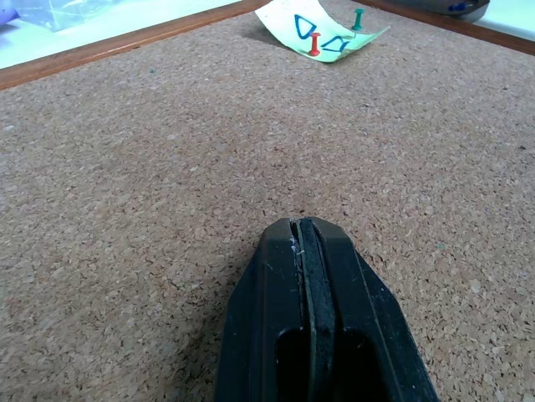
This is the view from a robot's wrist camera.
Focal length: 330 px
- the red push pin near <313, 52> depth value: 0.21 m
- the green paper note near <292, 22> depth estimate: 0.22 m
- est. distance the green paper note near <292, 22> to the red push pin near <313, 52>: 0.03 m
